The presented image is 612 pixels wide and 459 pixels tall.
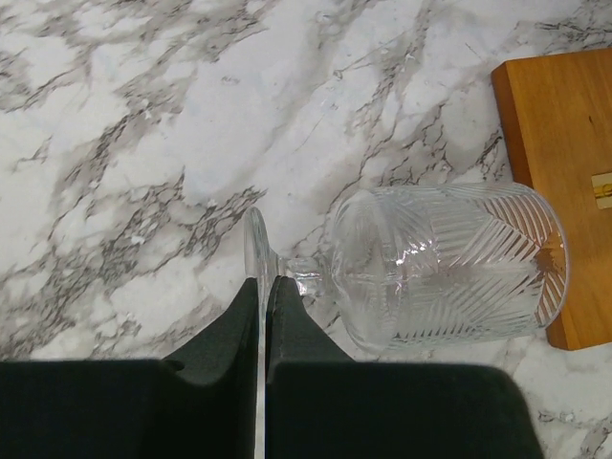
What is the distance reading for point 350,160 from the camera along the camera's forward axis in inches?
11.87

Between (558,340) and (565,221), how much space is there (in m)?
0.09

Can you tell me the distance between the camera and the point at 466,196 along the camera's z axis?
0.553 ft

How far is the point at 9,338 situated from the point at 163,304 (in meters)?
0.10

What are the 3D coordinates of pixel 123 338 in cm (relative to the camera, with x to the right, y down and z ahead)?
(-12.0, 7.2, 26.5)

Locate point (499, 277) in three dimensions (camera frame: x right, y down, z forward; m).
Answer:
(0.071, 0.018, 0.154)

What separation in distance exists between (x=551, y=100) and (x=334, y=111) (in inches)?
6.28

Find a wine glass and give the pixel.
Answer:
(445, 268)

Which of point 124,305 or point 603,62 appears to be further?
point 603,62

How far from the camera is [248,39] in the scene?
0.979 feet

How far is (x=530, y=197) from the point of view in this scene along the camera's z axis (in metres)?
0.17

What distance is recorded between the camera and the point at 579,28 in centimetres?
34.3

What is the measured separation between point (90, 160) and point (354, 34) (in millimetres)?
210

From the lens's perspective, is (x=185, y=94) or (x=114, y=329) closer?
(x=114, y=329)

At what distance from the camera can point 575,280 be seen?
0.30 metres

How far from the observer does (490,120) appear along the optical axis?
0.32 meters

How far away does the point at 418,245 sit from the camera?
14.8cm
